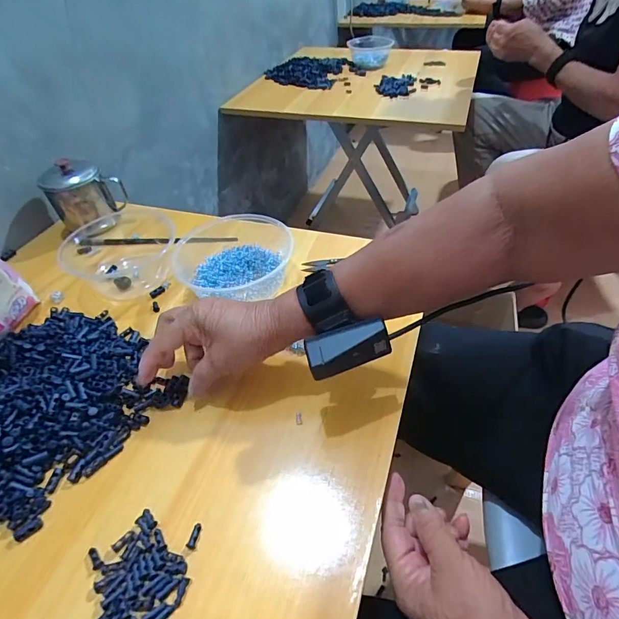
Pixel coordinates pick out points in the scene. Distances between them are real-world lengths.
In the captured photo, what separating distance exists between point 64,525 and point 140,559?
0.075 m

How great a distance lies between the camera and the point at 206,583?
0.956ft

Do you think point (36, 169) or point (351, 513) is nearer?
point (351, 513)

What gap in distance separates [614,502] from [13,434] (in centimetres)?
46.1

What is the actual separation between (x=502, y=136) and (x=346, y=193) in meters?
0.621

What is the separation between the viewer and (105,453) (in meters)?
0.363

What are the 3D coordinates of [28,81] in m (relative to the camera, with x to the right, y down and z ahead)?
(-0.384, -0.315, 0.553)

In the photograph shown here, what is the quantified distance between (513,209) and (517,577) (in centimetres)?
32.3

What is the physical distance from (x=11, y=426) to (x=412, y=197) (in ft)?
4.266

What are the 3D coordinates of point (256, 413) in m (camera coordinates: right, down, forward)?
(-0.049, 0.098, 0.378)

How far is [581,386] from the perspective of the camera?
1.073 feet

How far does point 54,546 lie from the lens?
32.1cm

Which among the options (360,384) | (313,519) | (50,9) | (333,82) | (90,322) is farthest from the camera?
(333,82)

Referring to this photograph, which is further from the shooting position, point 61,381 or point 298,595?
point 61,381

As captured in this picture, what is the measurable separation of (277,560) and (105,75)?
0.752 meters

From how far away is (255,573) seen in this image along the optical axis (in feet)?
0.959

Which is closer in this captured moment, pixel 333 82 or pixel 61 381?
pixel 61 381

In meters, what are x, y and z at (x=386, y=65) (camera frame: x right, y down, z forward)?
(0.218, -0.682, 1.064)

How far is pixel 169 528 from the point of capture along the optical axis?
12.51 inches

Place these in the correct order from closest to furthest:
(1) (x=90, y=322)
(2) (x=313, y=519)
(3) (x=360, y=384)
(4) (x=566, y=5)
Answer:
(2) (x=313, y=519) < (3) (x=360, y=384) < (1) (x=90, y=322) < (4) (x=566, y=5)

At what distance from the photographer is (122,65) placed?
69.4cm

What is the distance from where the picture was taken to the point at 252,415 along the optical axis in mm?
378

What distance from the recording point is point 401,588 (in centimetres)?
28.3
